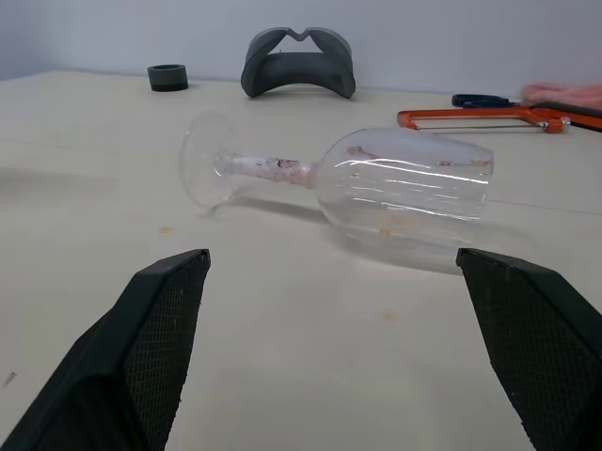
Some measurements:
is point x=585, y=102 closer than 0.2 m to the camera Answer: No
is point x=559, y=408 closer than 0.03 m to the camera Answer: No
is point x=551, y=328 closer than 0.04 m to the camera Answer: No
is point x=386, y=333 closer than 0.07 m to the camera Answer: No
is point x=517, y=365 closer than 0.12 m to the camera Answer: Yes
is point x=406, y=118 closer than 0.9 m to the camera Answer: Yes
